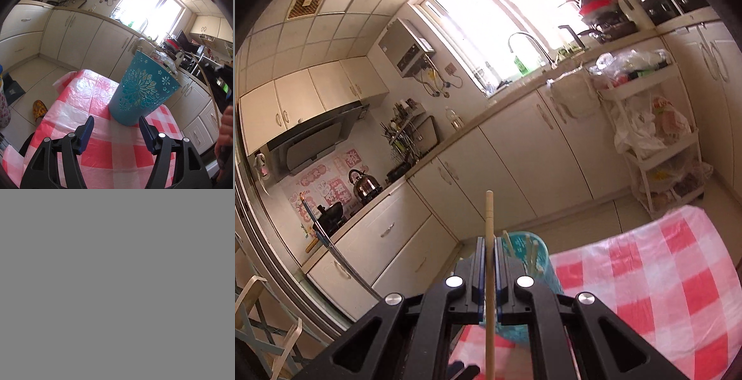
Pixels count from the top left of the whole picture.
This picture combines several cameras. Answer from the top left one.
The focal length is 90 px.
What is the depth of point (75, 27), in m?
0.721
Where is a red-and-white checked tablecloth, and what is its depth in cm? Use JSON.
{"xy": [90, 93], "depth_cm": 24.0}
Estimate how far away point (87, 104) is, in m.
0.204
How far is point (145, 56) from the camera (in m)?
0.143
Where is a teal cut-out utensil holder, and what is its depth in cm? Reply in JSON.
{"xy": [142, 90], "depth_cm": 15.8}
